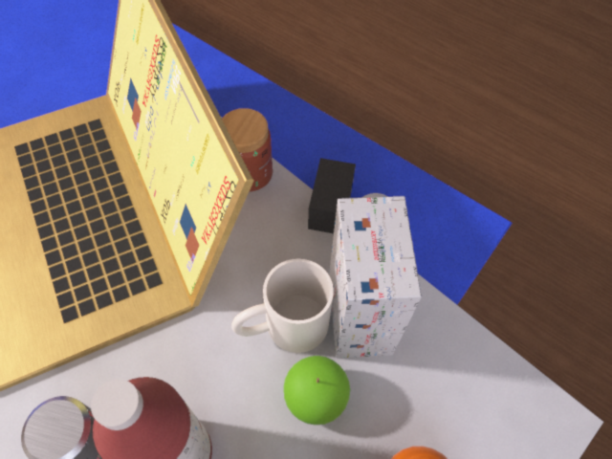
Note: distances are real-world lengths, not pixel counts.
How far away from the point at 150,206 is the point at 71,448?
31.9 centimetres

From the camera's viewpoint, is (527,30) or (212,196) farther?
(527,30)

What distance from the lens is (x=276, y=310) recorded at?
627mm

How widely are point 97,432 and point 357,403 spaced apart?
0.271m

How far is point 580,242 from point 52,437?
1551 millimetres

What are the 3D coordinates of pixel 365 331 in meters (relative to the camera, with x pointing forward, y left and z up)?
(0.534, -0.057, -0.096)

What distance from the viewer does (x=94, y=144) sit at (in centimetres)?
72.7

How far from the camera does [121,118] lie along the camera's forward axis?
2.381ft

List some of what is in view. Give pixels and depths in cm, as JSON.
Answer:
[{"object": "bottle", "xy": [146, 422], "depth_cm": 38.7}, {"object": "mug", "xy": [294, 301], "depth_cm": 63.2}]

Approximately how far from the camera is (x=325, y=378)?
0.534 meters

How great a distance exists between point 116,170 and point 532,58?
172.8 centimetres

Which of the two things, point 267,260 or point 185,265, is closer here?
point 185,265

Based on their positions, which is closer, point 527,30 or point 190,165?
point 190,165

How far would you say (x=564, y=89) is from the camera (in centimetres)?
191.7

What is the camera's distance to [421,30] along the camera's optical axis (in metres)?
2.050

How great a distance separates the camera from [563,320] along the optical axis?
4.938ft

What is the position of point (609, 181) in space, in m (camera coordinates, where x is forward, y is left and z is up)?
(1.732, -0.932, 0.148)

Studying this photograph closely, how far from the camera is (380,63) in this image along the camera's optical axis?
6.443 ft
